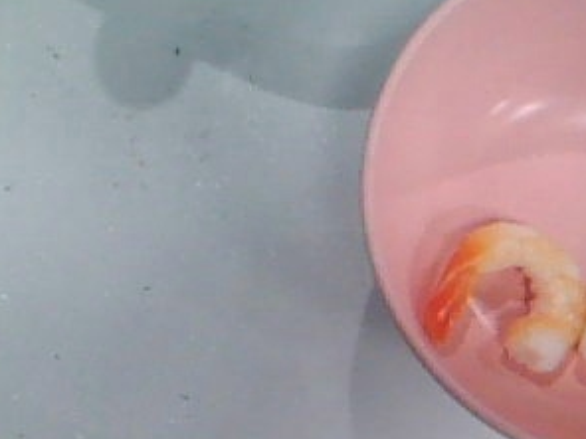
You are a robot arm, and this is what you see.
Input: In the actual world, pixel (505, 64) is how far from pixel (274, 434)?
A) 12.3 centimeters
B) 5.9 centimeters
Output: A)
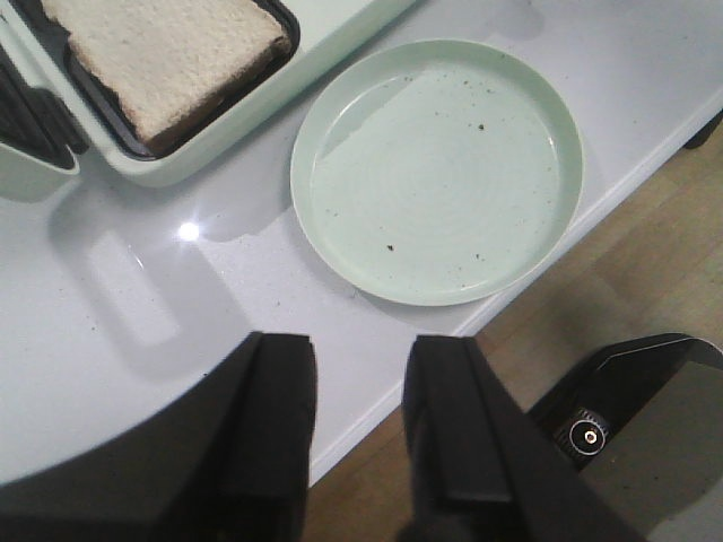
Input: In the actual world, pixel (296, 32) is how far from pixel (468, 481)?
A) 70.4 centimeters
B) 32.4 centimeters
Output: B)
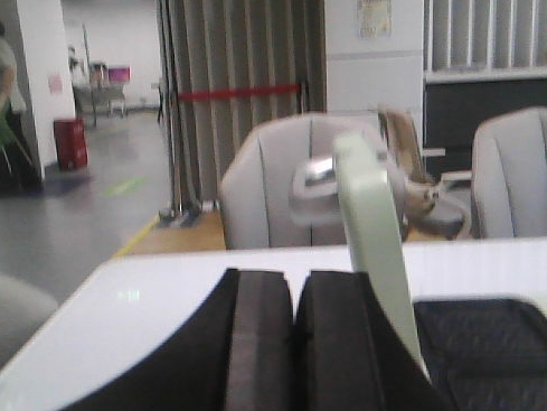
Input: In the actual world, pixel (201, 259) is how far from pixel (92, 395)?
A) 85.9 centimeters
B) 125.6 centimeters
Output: A)
